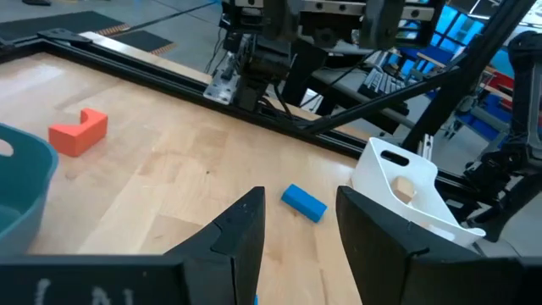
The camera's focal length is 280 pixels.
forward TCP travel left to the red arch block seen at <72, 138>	0.19 m
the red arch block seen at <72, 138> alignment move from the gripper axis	0.23 m to the left, 0.03 m down
